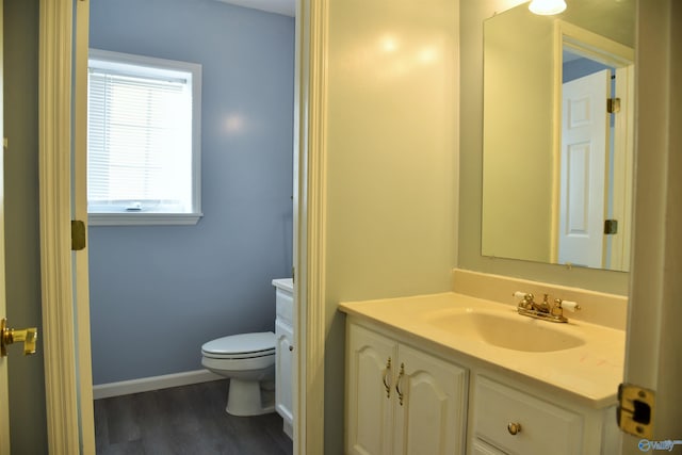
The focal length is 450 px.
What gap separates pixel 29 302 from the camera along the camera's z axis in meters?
1.24

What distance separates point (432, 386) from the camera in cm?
131

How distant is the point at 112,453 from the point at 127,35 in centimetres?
239

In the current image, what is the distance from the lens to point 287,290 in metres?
2.29

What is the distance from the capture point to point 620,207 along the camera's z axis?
1403 mm

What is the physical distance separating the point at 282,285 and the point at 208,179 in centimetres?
115

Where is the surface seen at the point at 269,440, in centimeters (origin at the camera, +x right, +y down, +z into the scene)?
(-38, 112, 237)

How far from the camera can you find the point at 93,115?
2.82 metres

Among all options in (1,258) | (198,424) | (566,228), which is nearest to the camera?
(1,258)

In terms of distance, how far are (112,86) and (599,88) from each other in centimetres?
271

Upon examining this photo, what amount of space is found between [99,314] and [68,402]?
1695 mm

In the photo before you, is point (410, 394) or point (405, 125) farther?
point (405, 125)

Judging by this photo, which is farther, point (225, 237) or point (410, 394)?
point (225, 237)

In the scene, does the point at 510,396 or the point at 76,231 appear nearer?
the point at 510,396

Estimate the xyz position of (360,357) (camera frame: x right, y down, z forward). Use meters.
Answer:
(0.07, 0.47, 1.63)

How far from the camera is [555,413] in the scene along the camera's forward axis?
3.16 ft

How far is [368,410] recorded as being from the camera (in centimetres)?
158

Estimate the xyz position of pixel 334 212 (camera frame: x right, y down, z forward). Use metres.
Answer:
(-0.03, -0.06, 1.68)

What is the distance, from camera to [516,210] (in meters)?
1.77

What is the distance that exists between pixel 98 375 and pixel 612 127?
303 centimetres

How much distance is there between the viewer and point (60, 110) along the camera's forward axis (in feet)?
4.05

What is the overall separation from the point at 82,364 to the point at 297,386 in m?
0.73

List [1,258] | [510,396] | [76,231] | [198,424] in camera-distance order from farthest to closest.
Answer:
[198,424] > [76,231] > [510,396] > [1,258]
